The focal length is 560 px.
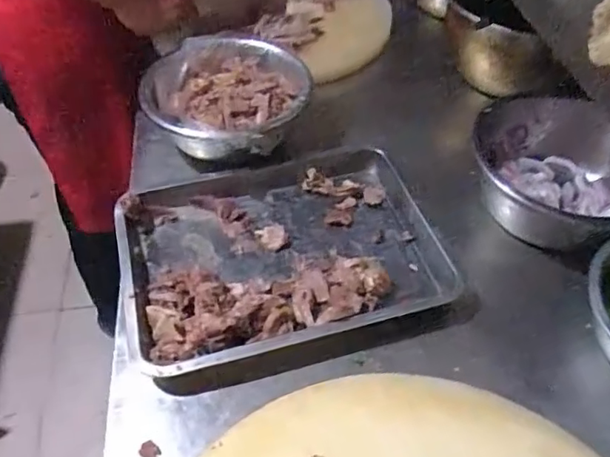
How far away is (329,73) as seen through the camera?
39.21 inches

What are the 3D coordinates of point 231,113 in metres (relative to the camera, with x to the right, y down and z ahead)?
(-0.110, -0.172, 0.837)

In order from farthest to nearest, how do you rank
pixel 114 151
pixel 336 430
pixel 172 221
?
pixel 114 151 > pixel 172 221 > pixel 336 430

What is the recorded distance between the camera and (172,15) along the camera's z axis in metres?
1.065

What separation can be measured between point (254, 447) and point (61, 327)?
1357mm

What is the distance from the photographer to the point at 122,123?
1.085 metres

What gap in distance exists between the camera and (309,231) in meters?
0.754

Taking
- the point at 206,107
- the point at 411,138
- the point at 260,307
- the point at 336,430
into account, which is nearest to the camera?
the point at 336,430

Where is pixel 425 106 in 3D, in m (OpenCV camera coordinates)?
(0.208, -0.211, 0.965)

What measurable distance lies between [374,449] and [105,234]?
0.827 metres

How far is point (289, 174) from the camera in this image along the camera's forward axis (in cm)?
80.0

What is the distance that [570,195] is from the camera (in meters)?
0.787

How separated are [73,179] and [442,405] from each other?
0.893 metres

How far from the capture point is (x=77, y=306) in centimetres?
167.7

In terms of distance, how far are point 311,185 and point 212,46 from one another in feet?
0.977

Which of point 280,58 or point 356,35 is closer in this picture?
point 280,58

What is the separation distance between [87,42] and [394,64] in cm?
53.0

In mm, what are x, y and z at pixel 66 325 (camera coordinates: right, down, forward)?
(-715, 290, 1681)

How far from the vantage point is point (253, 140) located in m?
0.751

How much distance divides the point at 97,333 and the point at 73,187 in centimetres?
71.0

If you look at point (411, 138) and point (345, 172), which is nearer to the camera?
point (345, 172)

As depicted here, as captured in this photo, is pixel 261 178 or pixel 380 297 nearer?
pixel 380 297

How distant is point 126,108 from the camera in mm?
1070
